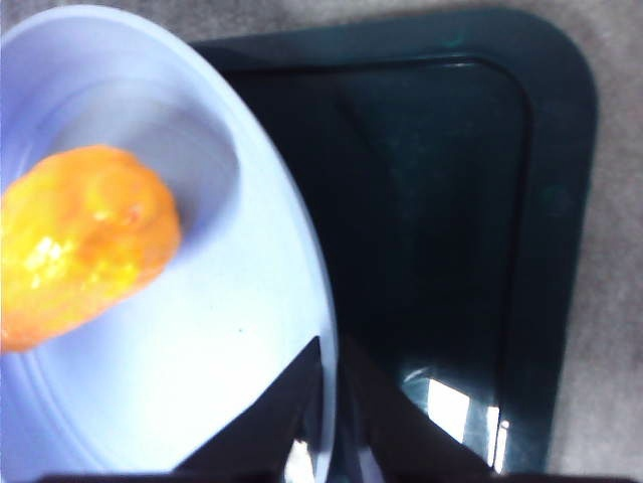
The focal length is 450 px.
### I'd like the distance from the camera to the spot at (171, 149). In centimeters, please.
Depth: 14.4 centimeters.

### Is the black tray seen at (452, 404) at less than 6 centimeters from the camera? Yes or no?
no

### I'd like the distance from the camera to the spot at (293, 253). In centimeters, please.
It's about 13.4 centimeters away.

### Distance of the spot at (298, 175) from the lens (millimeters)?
Looks like 139 millimeters.

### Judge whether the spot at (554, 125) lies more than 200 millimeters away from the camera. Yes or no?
no

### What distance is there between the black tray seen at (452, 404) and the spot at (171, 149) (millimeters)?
Approximately 113 millimeters.

